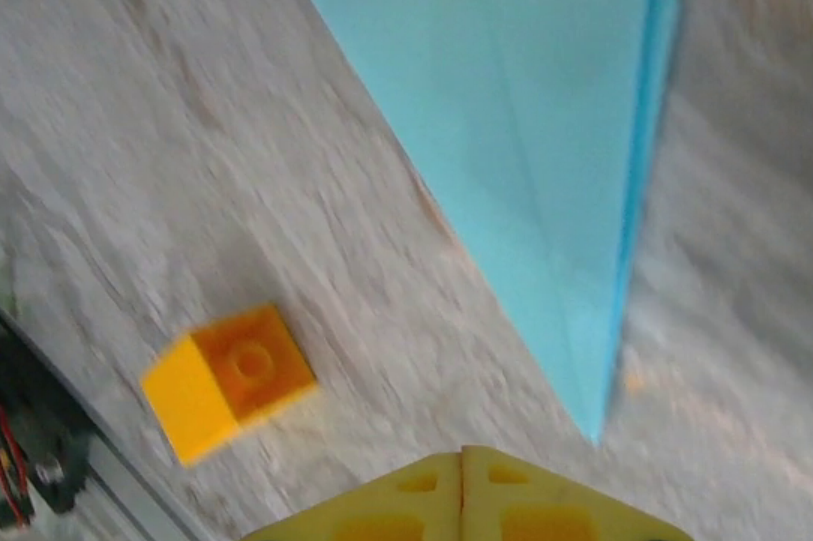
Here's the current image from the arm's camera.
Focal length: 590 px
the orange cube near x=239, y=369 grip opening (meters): 0.031
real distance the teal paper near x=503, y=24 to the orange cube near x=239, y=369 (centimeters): 12.1
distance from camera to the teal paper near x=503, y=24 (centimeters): 13.1
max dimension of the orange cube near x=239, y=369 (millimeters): 47
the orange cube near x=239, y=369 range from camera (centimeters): 17.3
